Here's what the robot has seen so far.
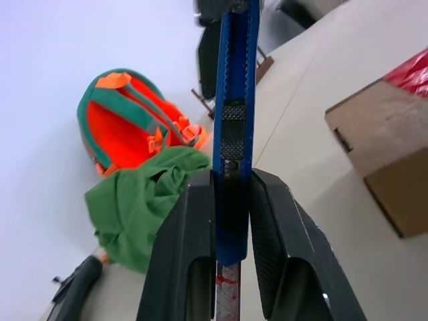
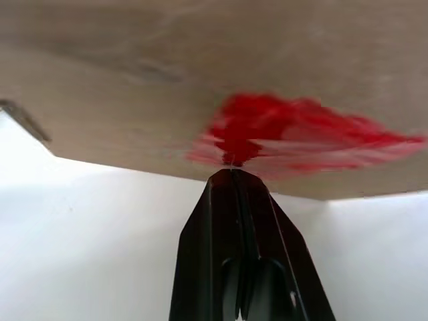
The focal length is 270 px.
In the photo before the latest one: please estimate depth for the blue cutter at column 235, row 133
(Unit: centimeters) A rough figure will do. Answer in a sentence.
The camera sees the blue cutter at column 235, row 133 at a depth of 9 cm.
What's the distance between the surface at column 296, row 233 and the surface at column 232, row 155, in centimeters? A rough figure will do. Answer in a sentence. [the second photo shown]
In the real scene, the surface at column 296, row 233 and the surface at column 232, row 155 are separated by 3 cm, point to point.
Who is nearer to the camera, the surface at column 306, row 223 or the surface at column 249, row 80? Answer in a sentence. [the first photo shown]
Comparing how far the surface at column 306, row 223 and the surface at column 249, row 80 are from the camera, the nearer is the surface at column 306, row 223.
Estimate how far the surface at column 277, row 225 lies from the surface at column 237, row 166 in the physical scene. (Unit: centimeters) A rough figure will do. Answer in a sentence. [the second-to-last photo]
The actual distance between the surface at column 237, row 166 and the surface at column 277, row 225 is close to 3 cm.
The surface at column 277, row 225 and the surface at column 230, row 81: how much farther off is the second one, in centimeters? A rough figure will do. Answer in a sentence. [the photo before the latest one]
The distance from the camera to the surface at column 230, row 81 exceeds that to the surface at column 277, row 225 by 3 cm.
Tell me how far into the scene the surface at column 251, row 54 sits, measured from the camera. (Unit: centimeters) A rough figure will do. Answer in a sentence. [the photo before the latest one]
Relative to the camera, the surface at column 251, row 54 sits at a depth of 10 cm.
